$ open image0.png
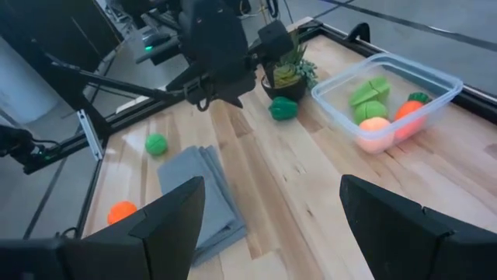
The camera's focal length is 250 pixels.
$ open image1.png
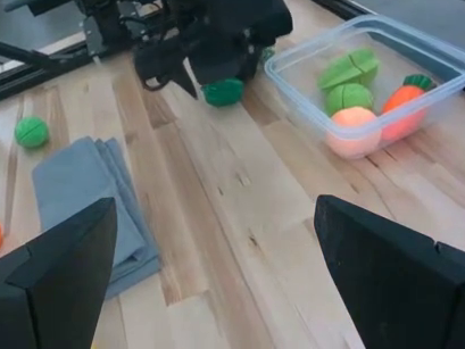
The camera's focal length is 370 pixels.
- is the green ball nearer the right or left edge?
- Left.
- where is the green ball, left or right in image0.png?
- Left.
